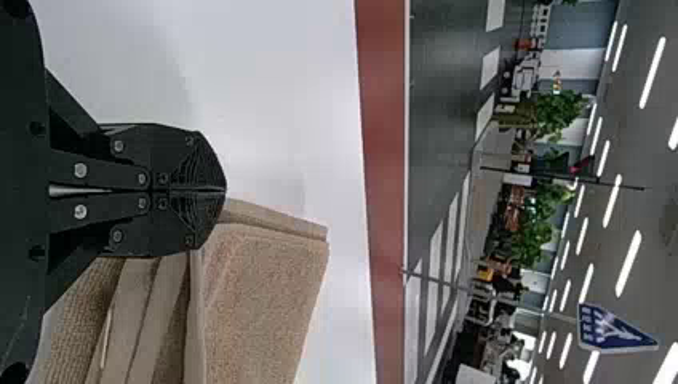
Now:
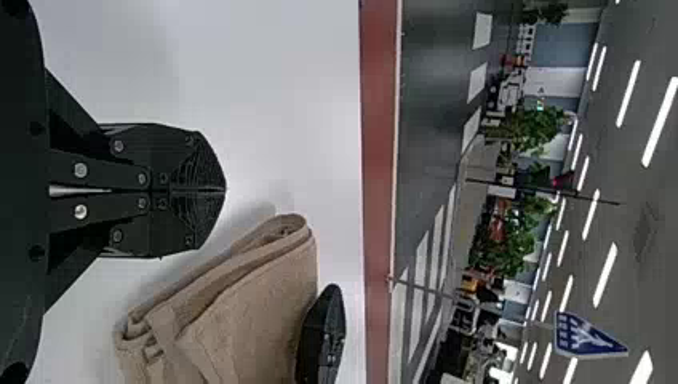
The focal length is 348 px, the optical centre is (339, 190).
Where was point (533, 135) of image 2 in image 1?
[549, 120]
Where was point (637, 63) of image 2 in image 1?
[661, 40]
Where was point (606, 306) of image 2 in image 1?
[629, 295]
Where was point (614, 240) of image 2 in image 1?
[638, 227]
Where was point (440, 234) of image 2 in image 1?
[454, 224]
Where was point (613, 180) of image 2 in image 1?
[636, 164]
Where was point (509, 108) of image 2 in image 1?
[524, 93]
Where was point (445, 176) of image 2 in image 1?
[458, 165]
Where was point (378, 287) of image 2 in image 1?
[391, 280]
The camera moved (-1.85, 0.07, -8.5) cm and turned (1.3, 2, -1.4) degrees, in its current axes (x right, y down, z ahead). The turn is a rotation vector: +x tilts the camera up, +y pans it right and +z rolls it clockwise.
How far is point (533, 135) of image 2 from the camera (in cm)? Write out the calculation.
In image 1: (549, 120)
Lens distortion: small
Corrected for the turn = (549, 120) rotated by (-1.3, -2, 1.4) degrees = (533, 134)
Parallax in y = 134 - 135 = -1 px, too small to triangulate
Depth by eye ≈ 809.9 cm
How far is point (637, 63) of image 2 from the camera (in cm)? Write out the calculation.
In image 1: (661, 40)
Lens distortion: small
Corrected for the turn = (661, 40) rotated by (-1.3, -2, 1.4) degrees = (640, 61)
Parallax in x = 640 - 637 = 3 px, too small to triangulate
Depth by eye ≈ 656.8 cm
